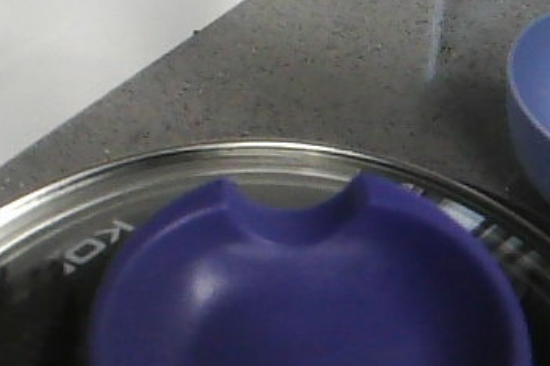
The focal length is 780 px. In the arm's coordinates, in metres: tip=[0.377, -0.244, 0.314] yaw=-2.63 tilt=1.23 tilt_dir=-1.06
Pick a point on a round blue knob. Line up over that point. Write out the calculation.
Round blue knob: pixel (309, 354)
Spot straight below the gripper: (362, 327)
Gap right in the picture: about -0.007 m
Gap up in the picture: about -0.005 m
Picture right, in the arm's axes = (cos(yaw), sin(yaw)) = (cos(-2.63), sin(-2.63)) = (-0.872, -0.490)
Picture up, in the arm's axes = (-sin(yaw), cos(yaw)) = (0.490, -0.872)
Move = gap right * picture right + gap up * picture up = -0.007 * (-0.872, -0.490) + (-0.005) * (0.490, -0.872) = (0.004, 0.008) m
New position = tip + move = (0.377, -0.244) + (0.004, 0.008) = (0.381, -0.236) m
Length of the move = sqrt(0.004^2 + 0.008^2) = 0.009 m
Already lined up (within 0.02 m)? 0.009 < 0.02, so yes
